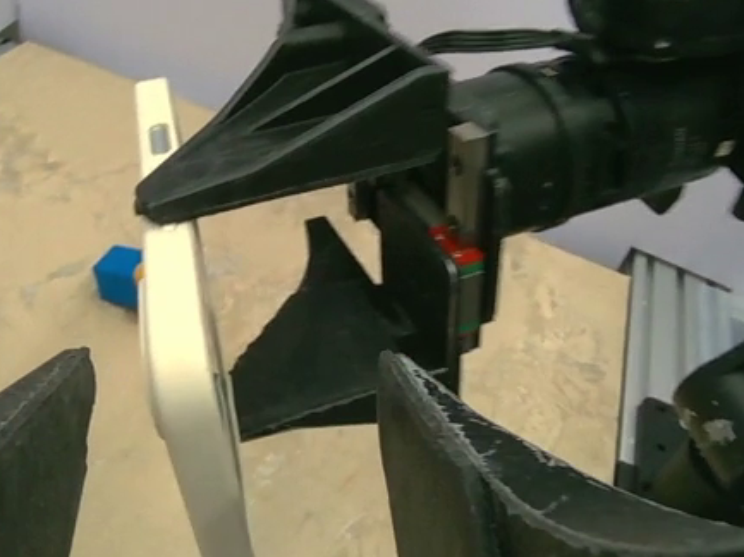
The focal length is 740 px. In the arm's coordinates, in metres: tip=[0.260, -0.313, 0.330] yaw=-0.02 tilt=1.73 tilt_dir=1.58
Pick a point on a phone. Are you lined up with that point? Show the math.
Phone: pixel (189, 348)
Spot straight below the gripper: (230, 394)
Error right in the picture ≈ -0.010 m
Error up in the picture ≈ -0.001 m
Picture right, in the arm's axes = (cos(yaw), sin(yaw)) = (cos(-0.02), sin(-0.02)) = (1.000, -0.020)
Picture up, in the arm's axes = (-sin(yaw), cos(yaw)) = (0.020, 1.000)
Move = error right × picture right + error up × picture up = -0.010 × (1.000, -0.020) + (-0.001) × (0.020, 1.000) = (-0.010, -0.001) m
New position = tip + move = (0.260, -0.313) + (-0.010, -0.001) = (0.250, -0.314) m
Length of the move = √((-0.010)² + (-0.001)²) = 0.010 m
Lined up (within 0.02 m)? 0.010 < 0.02, so yes
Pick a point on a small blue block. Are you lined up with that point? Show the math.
Small blue block: pixel (119, 275)
Spot straight below the gripper: (230, 394)
Error right in the picture ≈ -0.070 m
Error up in the picture ≈ 0.316 m
Picture right, in the arm's axes = (cos(yaw), sin(yaw)) = (cos(-0.02), sin(-0.02)) = (1.000, -0.020)
Picture up, in the arm's axes = (-sin(yaw), cos(yaw)) = (0.020, 1.000)
Move = error right × picture right + error up × picture up = -0.070 × (1.000, -0.020) + 0.316 × (0.020, 1.000) = (-0.064, 0.317) m
New position = tip + move = (0.260, -0.313) + (-0.064, 0.317) = (0.196, 0.004) m
Length of the move = √((-0.064)² + 0.317²) = 0.323 m
Lined up (within 0.02 m)? 0.323 ≥ 0.02, so no
